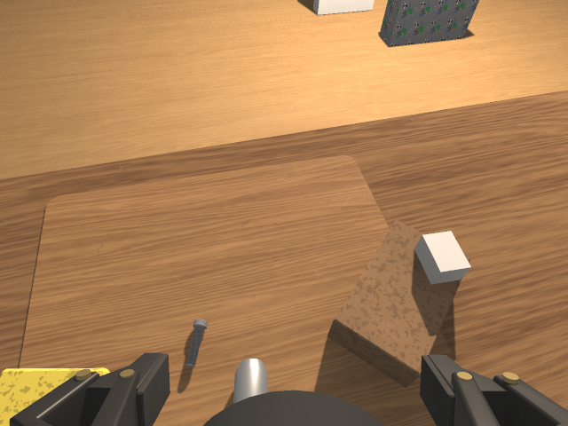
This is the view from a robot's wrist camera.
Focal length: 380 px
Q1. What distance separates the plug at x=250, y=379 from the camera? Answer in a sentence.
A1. Seen from the camera, the plug at x=250, y=379 lies at a depth of 8.6 inches.

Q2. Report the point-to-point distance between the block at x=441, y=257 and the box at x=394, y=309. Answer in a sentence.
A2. The box at x=394, y=309 lies at a distance from the block at x=441, y=257 of about 1.8 inches.

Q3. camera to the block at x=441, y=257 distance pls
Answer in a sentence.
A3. The block at x=441, y=257 is at a depth of 9.5 inches.

